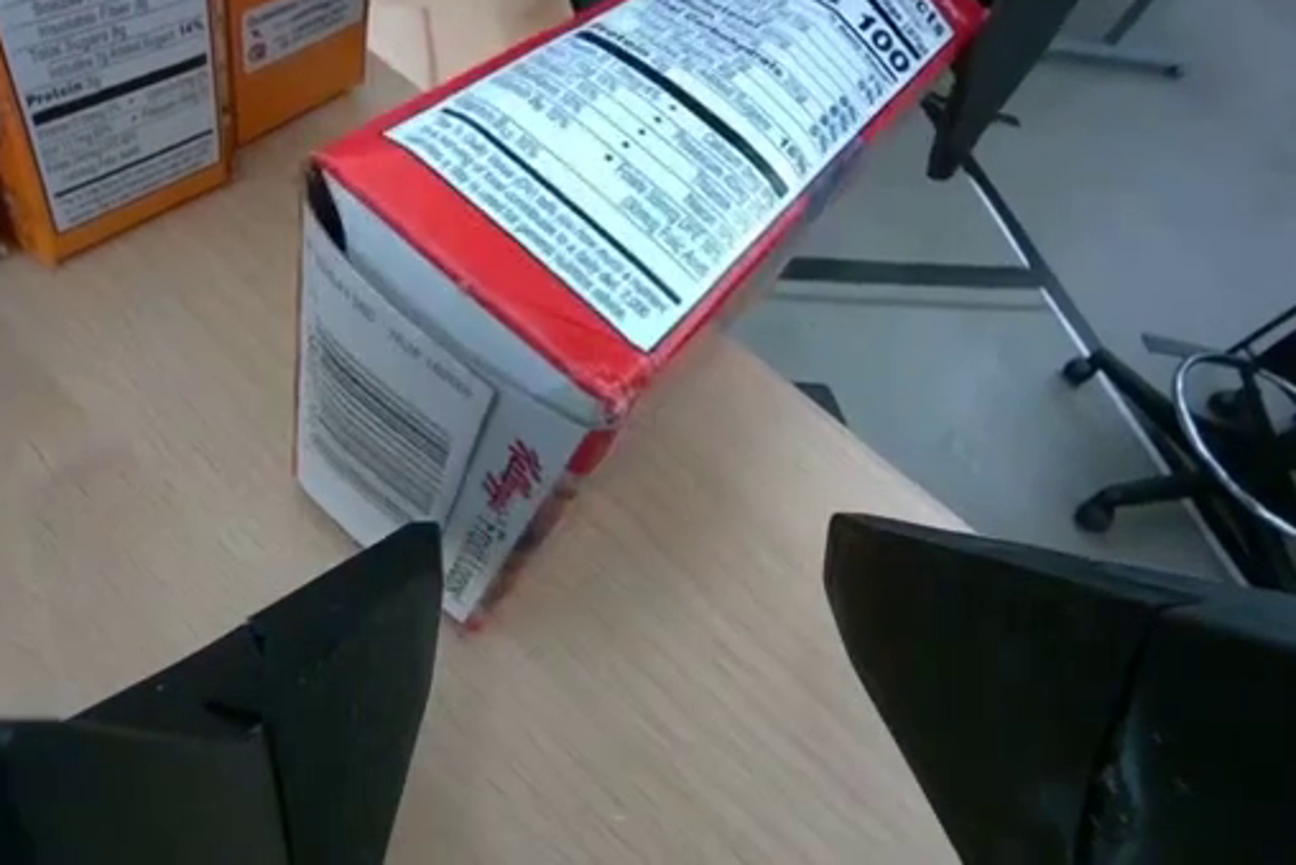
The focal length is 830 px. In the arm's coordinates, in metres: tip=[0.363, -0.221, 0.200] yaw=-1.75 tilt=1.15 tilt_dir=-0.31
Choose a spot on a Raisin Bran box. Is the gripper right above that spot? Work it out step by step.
Raisin Bran box: at (552, 213)
Going straight down, the gripper lands at: (534, 722)
Error right in the picture ≈ -0.021 m (measured in the arm's xy plane; from this camera angle, the point appears right of the landing spot)
Error up in the picture ≈ 0.015 m
Picture right, in the arm's axes = (cos(yaw), sin(yaw)) = (cos(-1.75), sin(-1.75)) = (-0.178, -0.984)
Picture up, in the arm's axes = (-sin(yaw), cos(yaw)) = (0.984, -0.178)
Move = error right × picture right + error up × picture up = -0.021 × (-0.178, -0.984) + 0.015 × (0.984, -0.178) = (0.018, 0.018) m
New position = tip + move = (0.363, -0.221) + (0.018, 0.018) = (0.381, -0.203) m
Length of the move = √(0.018² + 0.018²) = 0.025 m
Lined up (within 0.02 m)? 0.025 ≥ 0.02, so no
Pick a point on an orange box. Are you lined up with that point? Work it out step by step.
Orange box: at (80, 26)
Going straight down, the gripper lands at: (534, 722)
Error right in the picture ≈ -0.096 m
Error up in the picture ≈ 0.077 m
Picture right, in the arm's axes = (cos(yaw), sin(yaw)) = (cos(-1.75), sin(-1.75)) = (-0.178, -0.984)
Picture up, in the arm's axes = (-sin(yaw), cos(yaw)) = (0.984, -0.178)
Move = error right × picture right + error up × picture up = -0.096 × (-0.178, -0.984) + 0.077 × (0.984, -0.178) = (0.093, 0.081) m
New position = tip + move = (0.363, -0.221) + (0.093, 0.081) = (0.456, -0.140) m
Length of the move = √(0.093² + 0.081²) = 0.123 m
Lined up (within 0.02 m)? 0.123 ≥ 0.02, so no
